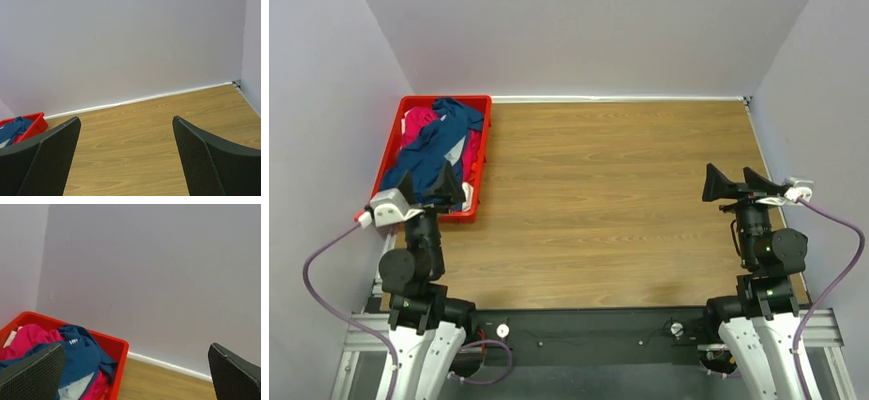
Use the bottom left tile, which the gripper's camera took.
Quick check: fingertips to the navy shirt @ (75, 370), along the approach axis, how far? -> 16.1 centimeters
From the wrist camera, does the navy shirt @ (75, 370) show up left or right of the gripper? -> Left
